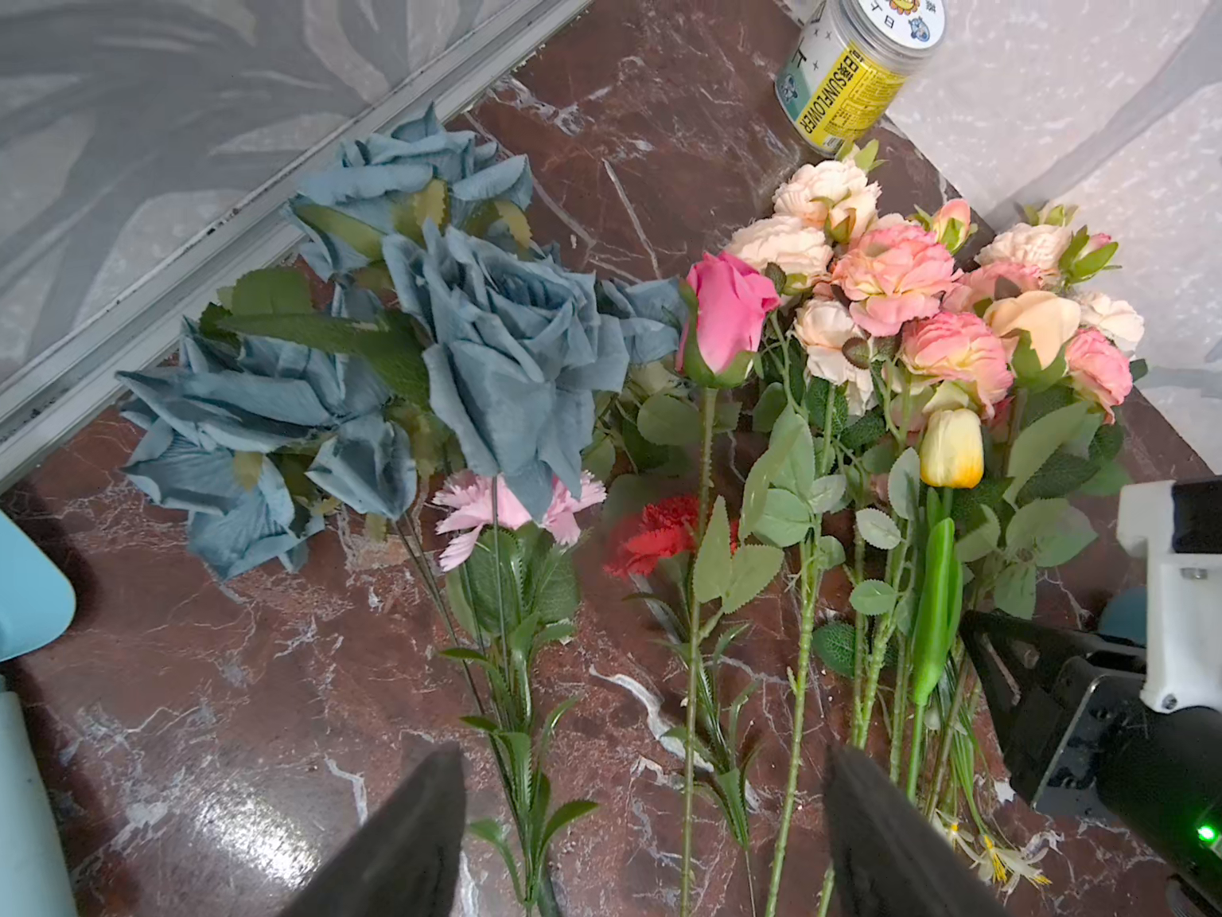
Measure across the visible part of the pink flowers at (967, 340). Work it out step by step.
Physical size ≈ 4.2 cm
Endpoints: (944, 380), (980, 319)
Size in pixels = √((980 - 944)² + (380 - 319)²) = 71 px
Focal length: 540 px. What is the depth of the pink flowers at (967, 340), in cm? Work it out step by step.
Depth = focal length · physical size / size in pixels = 540 · 4.2 / 71 = 31.9 cm
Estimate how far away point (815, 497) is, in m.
0.325
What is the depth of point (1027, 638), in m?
0.261
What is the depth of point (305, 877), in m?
0.241
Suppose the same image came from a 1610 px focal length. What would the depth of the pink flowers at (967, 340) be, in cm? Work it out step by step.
Depth = focal length · physical size / size in pixels = 1610 · 4.2 / 71 = 95.2 cm
